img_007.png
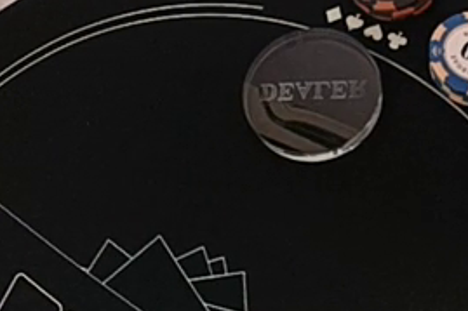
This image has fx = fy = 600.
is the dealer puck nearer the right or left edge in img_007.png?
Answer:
Right.
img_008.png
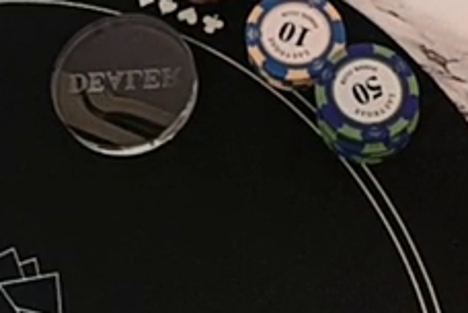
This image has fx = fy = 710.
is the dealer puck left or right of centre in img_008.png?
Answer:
Left.
